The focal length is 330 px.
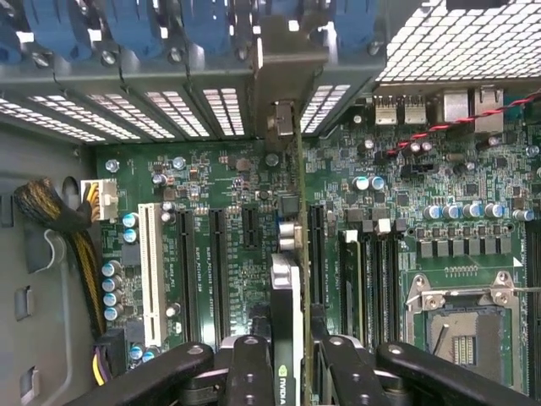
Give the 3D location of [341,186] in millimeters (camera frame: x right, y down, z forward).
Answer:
(46, -13, 214)

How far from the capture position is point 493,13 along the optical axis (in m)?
0.113

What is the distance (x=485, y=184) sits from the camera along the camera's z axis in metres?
0.216

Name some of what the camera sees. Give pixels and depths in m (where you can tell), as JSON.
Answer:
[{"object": "gpu", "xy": [286, 313]}, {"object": "green motherboard", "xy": [423, 177], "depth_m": 0.215}]

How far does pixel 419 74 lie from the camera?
167mm

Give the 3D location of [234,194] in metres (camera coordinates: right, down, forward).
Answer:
(-0.022, -0.008, 0.212)

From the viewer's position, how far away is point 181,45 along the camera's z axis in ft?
0.328

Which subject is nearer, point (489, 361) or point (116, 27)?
point (116, 27)

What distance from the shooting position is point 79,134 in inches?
6.89

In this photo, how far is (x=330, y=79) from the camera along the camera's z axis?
4.36 inches

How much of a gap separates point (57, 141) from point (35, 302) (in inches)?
3.31

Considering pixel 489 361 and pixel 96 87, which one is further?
pixel 489 361

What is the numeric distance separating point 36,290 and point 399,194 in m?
0.210

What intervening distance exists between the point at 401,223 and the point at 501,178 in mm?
83

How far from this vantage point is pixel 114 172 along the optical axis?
209 millimetres

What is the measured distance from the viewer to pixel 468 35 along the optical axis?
0.128 meters

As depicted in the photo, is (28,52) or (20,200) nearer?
(28,52)

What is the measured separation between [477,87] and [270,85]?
5.38 inches
